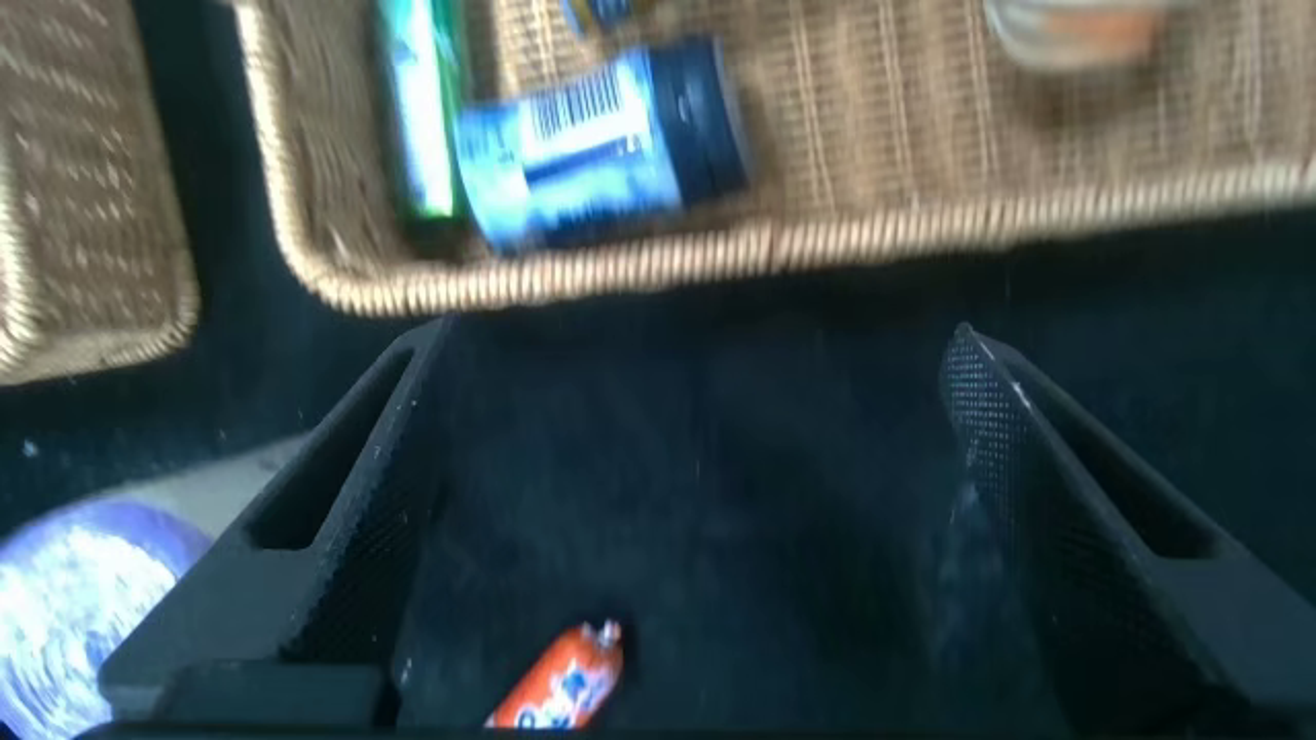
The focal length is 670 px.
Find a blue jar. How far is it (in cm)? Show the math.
Position in the image: (609, 151)
Edge pixels: (467, 192), (734, 103)
Apparent span = sqrt((734 - 467)^2 + (192 - 103)^2) = 281 px
Physical span ≈ 7.9 cm
Depth = focal length * physical span / apparent span = 670 * 7.9 / 281 = 18.8 cm
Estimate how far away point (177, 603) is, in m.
0.071
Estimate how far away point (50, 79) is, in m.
0.206
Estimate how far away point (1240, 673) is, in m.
0.064
